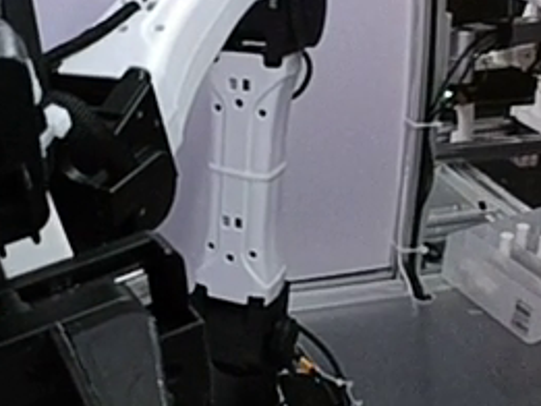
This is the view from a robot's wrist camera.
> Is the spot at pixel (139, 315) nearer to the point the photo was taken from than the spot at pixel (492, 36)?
yes
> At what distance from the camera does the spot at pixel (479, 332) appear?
I'd estimate 77.1 centimeters.
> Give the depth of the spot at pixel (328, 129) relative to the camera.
About 78.8 centimeters from the camera.
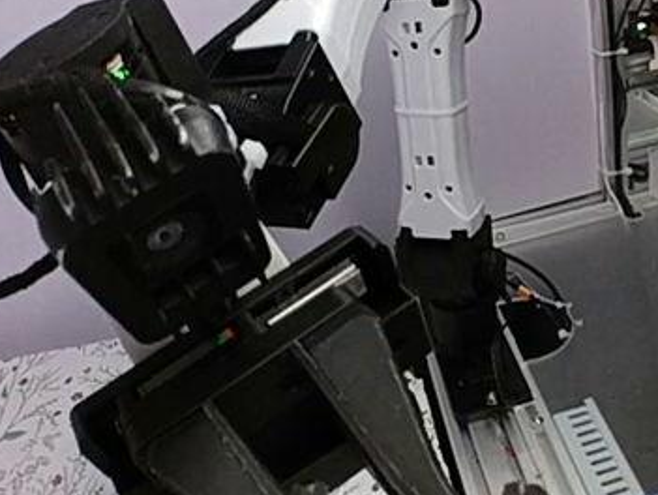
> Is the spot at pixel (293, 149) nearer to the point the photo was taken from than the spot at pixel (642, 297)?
yes
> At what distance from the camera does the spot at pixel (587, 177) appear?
I'd estimate 76.5 centimeters.
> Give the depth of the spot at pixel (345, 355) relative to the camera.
About 14.9 centimeters from the camera.
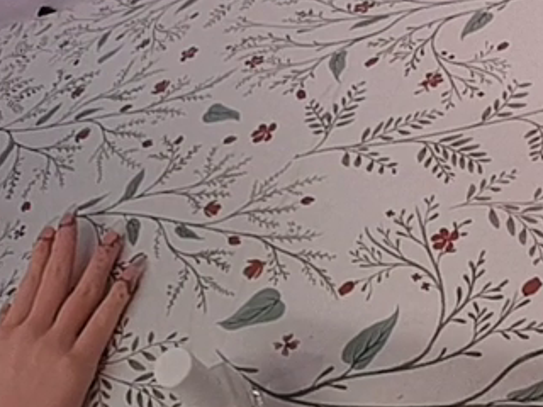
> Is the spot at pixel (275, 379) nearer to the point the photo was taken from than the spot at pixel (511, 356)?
no
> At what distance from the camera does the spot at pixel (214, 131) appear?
I'd estimate 37.7 centimeters.
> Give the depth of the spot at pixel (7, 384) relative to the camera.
About 26.1 centimeters from the camera.
